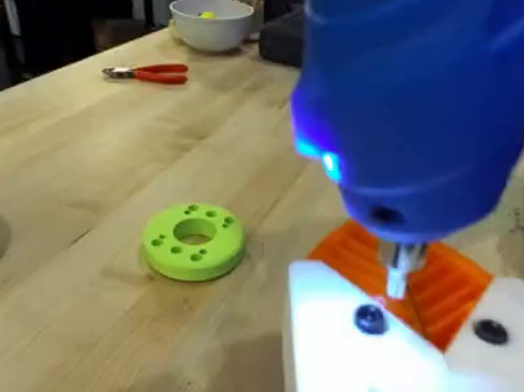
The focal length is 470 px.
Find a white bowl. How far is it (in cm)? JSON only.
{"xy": [214, 35], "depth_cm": 81.8}
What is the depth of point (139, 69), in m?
0.745
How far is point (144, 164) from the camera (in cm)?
53.1
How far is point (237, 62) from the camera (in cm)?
83.8
